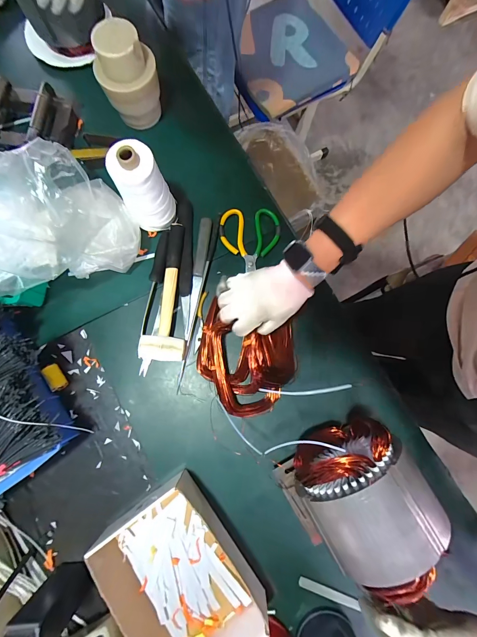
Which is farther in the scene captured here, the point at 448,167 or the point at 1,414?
the point at 1,414

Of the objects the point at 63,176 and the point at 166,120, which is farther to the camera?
the point at 166,120

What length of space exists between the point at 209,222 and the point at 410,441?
1.826 feet

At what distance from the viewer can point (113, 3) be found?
2.235ft

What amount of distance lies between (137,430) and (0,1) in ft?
3.411

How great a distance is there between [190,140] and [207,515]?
72.1cm

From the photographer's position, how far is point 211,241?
0.580m

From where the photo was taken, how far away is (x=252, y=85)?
0.998m

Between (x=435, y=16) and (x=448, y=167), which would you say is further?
(x=435, y=16)

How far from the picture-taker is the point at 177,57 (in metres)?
0.635

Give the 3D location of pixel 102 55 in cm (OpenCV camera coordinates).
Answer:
(-23.7, -45.7, 50.3)

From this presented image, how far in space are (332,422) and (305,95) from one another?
110.0 centimetres

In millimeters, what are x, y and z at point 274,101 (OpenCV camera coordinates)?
(125, -753, 1010)

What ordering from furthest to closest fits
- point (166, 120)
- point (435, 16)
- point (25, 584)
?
point (435, 16) > point (166, 120) > point (25, 584)

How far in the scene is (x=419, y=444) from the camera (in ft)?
1.738

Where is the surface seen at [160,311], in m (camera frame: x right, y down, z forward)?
(-0.153, -0.014, 0.558)

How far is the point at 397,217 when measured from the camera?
36.4 cm

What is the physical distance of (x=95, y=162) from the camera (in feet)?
1.997

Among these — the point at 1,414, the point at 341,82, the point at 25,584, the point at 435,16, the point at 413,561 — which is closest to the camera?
the point at 413,561

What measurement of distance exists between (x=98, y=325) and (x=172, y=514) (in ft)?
1.220

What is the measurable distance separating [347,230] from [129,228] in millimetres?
380

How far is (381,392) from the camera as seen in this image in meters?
0.547

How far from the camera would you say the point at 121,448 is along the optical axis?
0.526 metres
